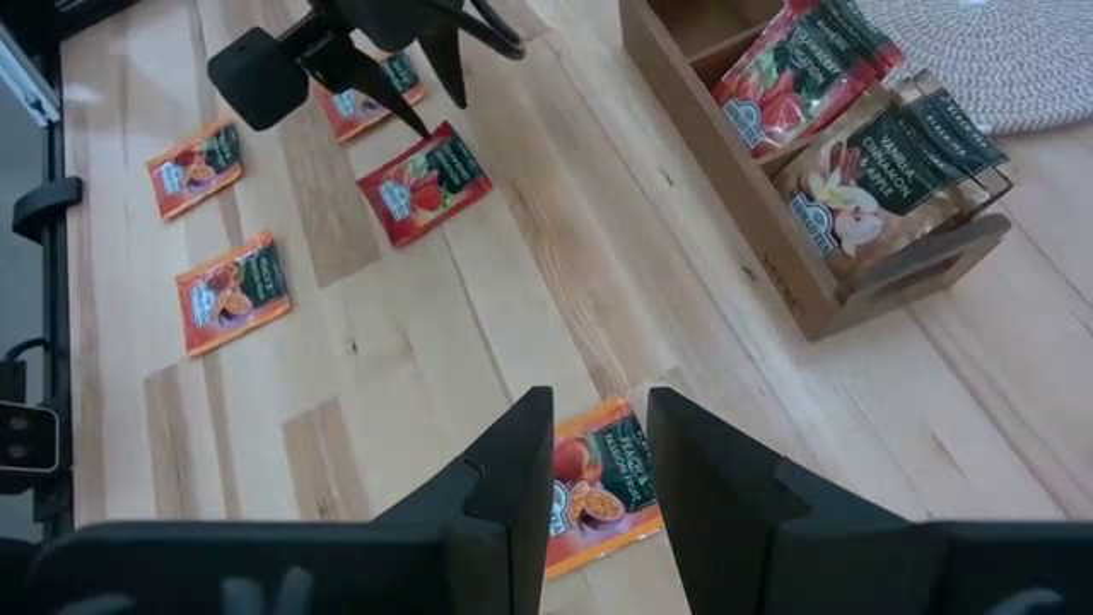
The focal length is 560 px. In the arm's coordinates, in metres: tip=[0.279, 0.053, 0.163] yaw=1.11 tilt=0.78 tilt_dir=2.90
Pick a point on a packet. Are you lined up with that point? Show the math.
Packet: at (605, 511)
Where the gripper would land if it went straight down: (646, 486)
Gap right in the image: about -0.020 m
Gap up in the image: about -0.012 m
Image right, in the arm's axes = (cos(yaw), sin(yaw)) = (cos(1.11), sin(1.11)) = (0.445, 0.896)
Image up, in the arm's axes = (-sin(yaw), cos(yaw)) = (-0.896, 0.445)
Move = gap right * image right + gap up * image up = -0.020 * (0.445, 0.896) + (-0.012) * (-0.896, 0.445) = (0.002, -0.023) m
Goal = tip + move = (0.279, 0.053) + (0.002, -0.023) = (0.281, 0.030) m
Length of the move = sqrt(0.002^2 + (-0.023)^2) = 0.023 m
Lined up (within 0.02 m)? 0.023 >= 0.02, so no
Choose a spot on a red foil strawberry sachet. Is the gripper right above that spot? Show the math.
Red foil strawberry sachet: at (822, 53)
Where the gripper would land if it went straight down: (646, 486)
Gap right in the image: about 0.101 m
Gap up in the image: about 0.194 m
Image right, in the arm's axes = (cos(yaw), sin(yaw)) = (cos(1.11), sin(1.11)) = (0.445, 0.896)
Image up, in the arm's axes = (-sin(yaw), cos(yaw)) = (-0.896, 0.445)
Move = gap right * image right + gap up * image up = 0.101 * (0.445, 0.896) + 0.194 * (-0.896, 0.445) = (-0.129, 0.177) m
Goal = tip + move = (0.279, 0.053) + (-0.129, 0.177) = (0.150, 0.230) m
Length of the move = sqrt((-0.129)^2 + 0.177^2) = 0.219 m
Lined up (within 0.02 m)? 0.219 >= 0.02, so no
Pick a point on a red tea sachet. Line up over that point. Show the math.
Red tea sachet: at (431, 181)
Where the gripper would land if it went straight down: (646, 486)
Gap right in the image: about -0.127 m
Gap up in the image: about 0.194 m
Image right, in the arm's axes = (cos(yaw), sin(yaw)) = (cos(1.11), sin(1.11)) = (0.445, 0.896)
Image up, in the arm's axes = (-sin(yaw), cos(yaw)) = (-0.896, 0.445)
Move = gap right * image right + gap up * image up = -0.127 * (0.445, 0.896) + 0.194 * (-0.896, 0.445) = (-0.230, -0.027) m
Goal = tip + move = (0.279, 0.053) + (-0.230, -0.027) = (0.049, 0.026) m
Length of the move = sqrt((-0.230)^2 + (-0.027)^2) = 0.232 m
Lined up before the move (within 0.02 m)? 0.232 >= 0.02, so no
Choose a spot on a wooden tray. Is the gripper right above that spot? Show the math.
Wooden tray: at (677, 53)
Where the gripper would land if it went straight down: (646, 486)
Gap right in the image: about 0.035 m
Gap up in the image: about 0.225 m
Image right, in the arm's axes = (cos(yaw), sin(yaw)) = (cos(1.11), sin(1.11)) = (0.445, 0.896)
Image up, in the arm's axes = (-sin(yaw), cos(yaw)) = (-0.896, 0.445)
Move = gap right * image right + gap up * image up = 0.035 * (0.445, 0.896) + 0.225 * (-0.896, 0.445) = (-0.186, 0.131) m
Goal = tip + move = (0.279, 0.053) + (-0.186, 0.131) = (0.093, 0.184) m
Length of the move = sqrt((-0.186)^2 + 0.131^2) = 0.228 m
Lined up (within 0.02 m)? 0.228 >= 0.02, so no
